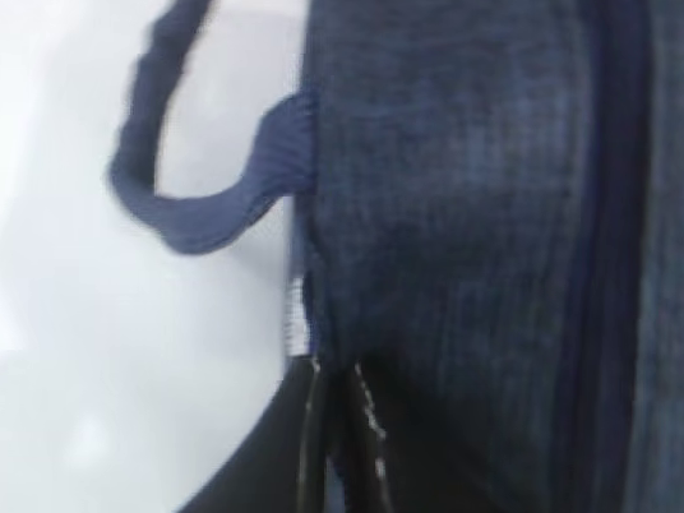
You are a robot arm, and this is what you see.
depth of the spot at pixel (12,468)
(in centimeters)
23 centimeters
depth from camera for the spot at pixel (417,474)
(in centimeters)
8 centimeters
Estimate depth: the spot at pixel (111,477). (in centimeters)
23 centimeters
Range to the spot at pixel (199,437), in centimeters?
24 centimeters
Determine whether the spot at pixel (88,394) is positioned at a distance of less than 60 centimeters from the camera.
Yes
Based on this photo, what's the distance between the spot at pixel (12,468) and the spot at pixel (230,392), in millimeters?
83 millimeters
